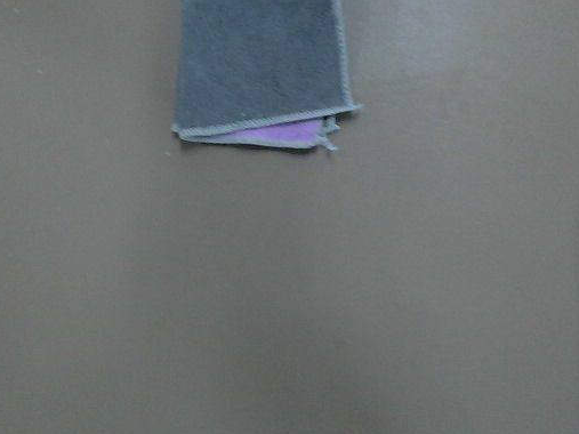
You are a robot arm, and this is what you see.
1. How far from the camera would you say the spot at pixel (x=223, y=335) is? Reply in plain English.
Approximately 389 mm.
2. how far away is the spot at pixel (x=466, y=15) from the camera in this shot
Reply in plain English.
Roughly 382 mm from the viewpoint.
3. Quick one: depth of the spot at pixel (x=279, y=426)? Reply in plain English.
That's 382 mm.
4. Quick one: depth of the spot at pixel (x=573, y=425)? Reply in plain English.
Roughly 361 mm from the viewpoint.
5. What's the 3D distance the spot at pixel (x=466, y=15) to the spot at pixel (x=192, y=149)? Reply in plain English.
Roughly 225 mm in a straight line.
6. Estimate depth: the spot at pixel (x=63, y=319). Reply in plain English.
I'd say 402 mm.
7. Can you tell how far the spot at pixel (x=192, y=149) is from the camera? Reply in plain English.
Close to 398 mm.
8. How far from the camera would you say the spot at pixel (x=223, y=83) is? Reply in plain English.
Roughly 388 mm.
